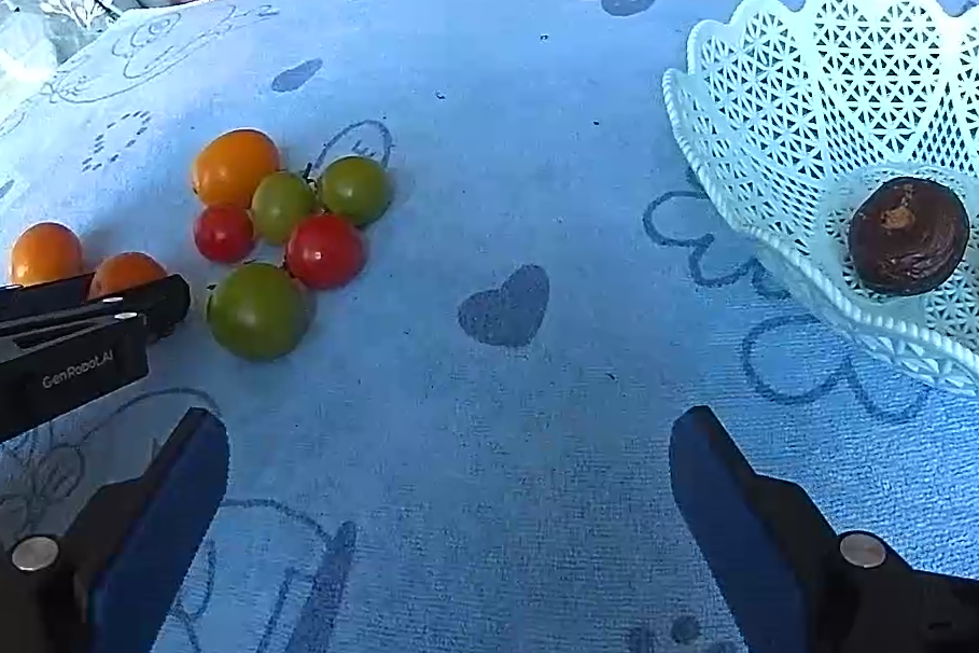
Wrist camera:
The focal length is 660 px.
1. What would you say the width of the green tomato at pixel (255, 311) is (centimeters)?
3.5cm or so.
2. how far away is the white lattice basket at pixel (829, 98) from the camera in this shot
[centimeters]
It's 23.7cm away.
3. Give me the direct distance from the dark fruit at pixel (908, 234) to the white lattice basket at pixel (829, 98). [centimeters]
Estimated: 9.4cm.
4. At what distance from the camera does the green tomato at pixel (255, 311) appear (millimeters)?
It's roughly 221mm from the lens.
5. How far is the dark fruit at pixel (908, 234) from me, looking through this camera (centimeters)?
Depth: 16.5cm.
